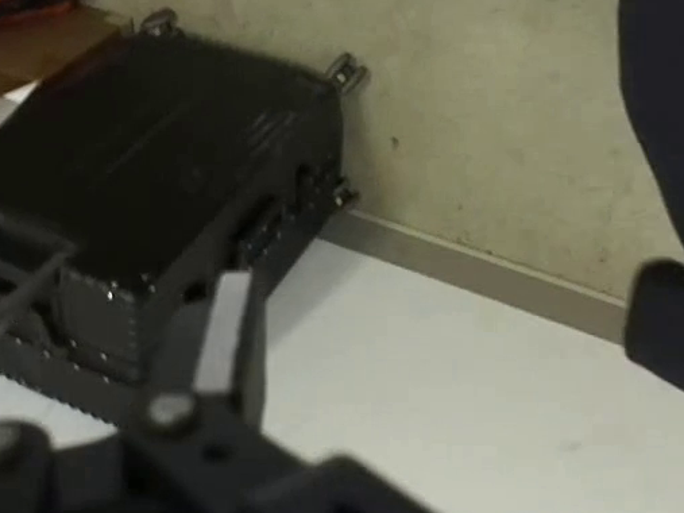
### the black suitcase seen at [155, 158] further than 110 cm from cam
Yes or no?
Yes.

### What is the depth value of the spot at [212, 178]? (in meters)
Approximately 1.327 m.

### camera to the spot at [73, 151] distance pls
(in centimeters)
Approximately 135.7 cm.

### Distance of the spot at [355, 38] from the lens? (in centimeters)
Approximately 162.5 cm.

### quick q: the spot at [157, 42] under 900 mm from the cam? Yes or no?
No.

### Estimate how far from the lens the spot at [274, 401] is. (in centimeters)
Approximately 148.2 cm.

